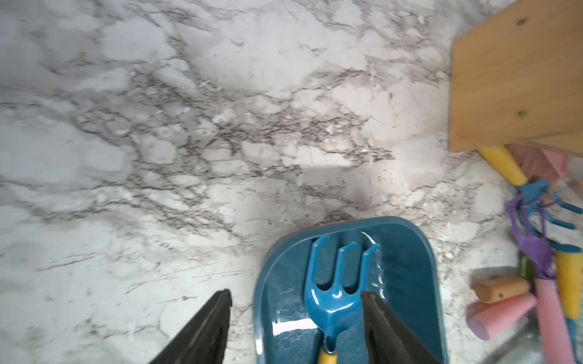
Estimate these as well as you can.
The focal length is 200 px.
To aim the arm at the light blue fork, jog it 0.04 meters to the right and 0.12 meters down.
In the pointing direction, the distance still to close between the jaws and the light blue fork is 0.08 meters.
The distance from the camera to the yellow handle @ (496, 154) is 0.27 meters.
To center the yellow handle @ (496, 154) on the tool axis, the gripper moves 0.27 meters to the right and 0.00 meters up.
